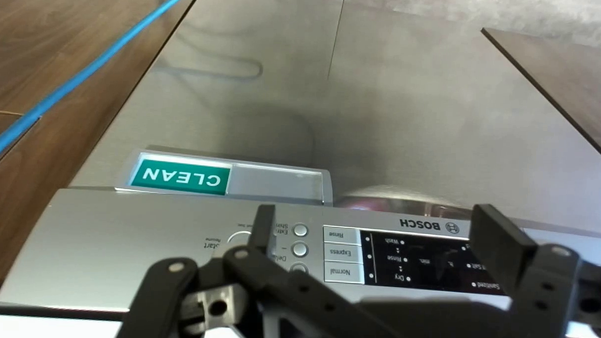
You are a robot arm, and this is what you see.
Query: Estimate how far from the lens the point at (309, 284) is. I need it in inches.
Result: 3.6 in
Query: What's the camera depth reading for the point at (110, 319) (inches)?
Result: 8.7 in
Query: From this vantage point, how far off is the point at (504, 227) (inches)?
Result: 5.3 in
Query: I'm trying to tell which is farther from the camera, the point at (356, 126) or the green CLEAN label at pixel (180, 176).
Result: The point at (356, 126)
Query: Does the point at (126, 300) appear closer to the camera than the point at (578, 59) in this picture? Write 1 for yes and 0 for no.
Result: 1
